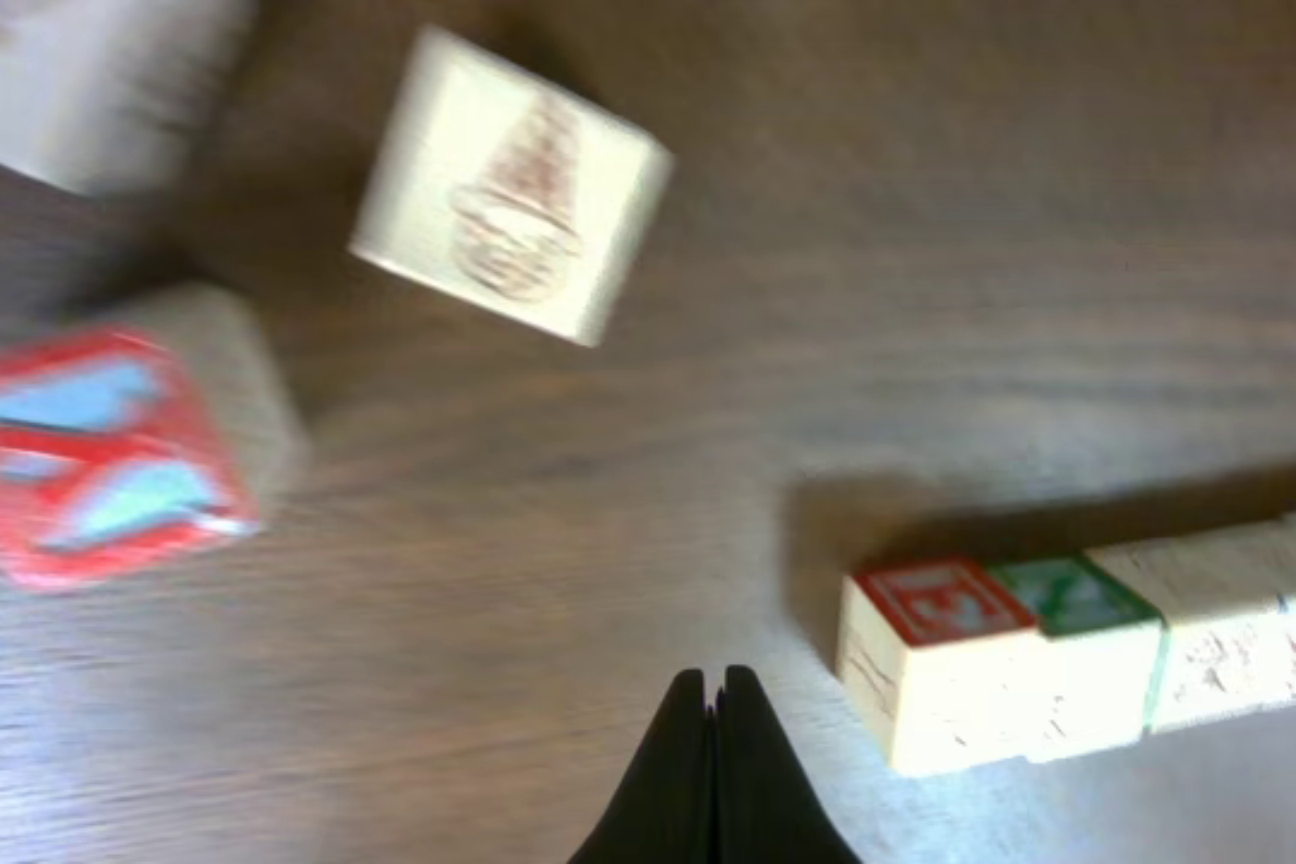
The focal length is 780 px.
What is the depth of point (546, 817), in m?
0.175
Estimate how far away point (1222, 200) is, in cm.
16.4
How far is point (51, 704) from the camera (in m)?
0.137
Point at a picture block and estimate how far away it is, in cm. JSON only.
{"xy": [126, 428], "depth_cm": 9.7}
